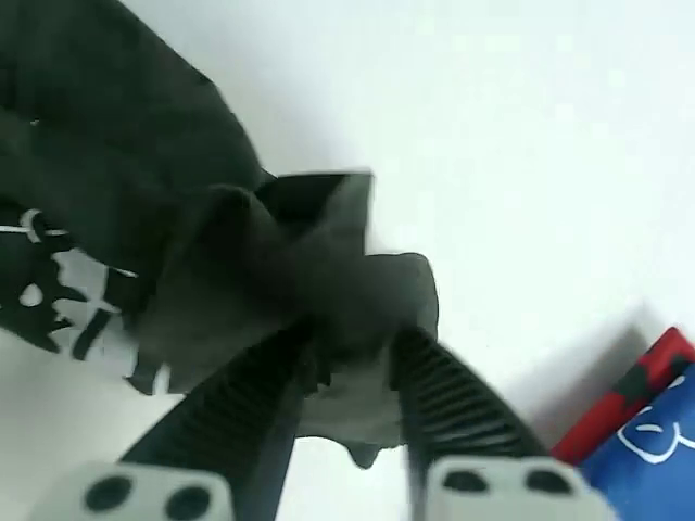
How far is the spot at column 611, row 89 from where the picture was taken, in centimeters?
25.8

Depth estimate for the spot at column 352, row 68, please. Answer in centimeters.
24.8

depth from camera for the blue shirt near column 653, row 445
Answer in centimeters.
22.5

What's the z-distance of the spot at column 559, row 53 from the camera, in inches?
10.0

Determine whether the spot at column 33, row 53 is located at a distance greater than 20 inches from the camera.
no

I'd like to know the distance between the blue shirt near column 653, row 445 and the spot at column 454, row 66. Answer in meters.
0.204

